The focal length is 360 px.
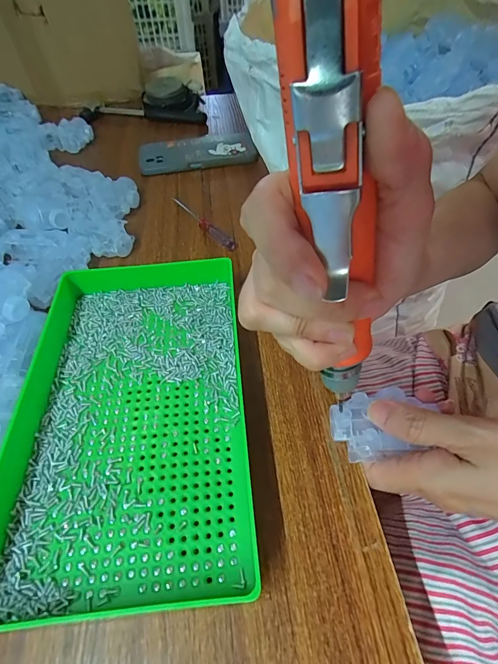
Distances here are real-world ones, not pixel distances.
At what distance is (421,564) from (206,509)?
0.661 ft

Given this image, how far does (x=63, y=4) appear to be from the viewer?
20.55 inches

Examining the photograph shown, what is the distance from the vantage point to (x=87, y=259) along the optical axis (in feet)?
1.205

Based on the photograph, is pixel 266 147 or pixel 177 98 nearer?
pixel 266 147

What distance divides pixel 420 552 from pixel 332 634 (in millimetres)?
155

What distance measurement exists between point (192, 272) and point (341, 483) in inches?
8.22

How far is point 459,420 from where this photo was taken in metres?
0.200

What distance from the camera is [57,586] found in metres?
0.200

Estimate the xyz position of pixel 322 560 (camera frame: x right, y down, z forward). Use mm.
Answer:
(43, 133, 213)

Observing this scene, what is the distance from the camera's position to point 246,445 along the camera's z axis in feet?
0.805

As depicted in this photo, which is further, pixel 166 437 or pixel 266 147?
pixel 266 147

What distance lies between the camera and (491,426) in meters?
0.190

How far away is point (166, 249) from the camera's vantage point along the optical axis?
0.396 meters

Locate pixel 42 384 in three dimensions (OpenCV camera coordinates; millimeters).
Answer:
(-154, 39, 274)

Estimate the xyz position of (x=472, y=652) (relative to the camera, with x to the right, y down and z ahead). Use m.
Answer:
(0.165, 0.236, 0.270)

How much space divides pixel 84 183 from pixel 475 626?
56.8 centimetres

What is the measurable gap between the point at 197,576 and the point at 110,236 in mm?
306

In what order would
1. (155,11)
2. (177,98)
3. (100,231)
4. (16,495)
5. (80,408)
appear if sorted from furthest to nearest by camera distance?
1. (155,11)
2. (177,98)
3. (100,231)
4. (80,408)
5. (16,495)

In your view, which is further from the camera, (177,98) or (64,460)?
(177,98)

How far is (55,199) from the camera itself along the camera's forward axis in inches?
15.86

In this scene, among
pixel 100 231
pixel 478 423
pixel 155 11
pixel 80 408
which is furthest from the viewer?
pixel 155 11

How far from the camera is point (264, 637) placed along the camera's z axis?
194 millimetres

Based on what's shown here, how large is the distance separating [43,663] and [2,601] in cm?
3.7
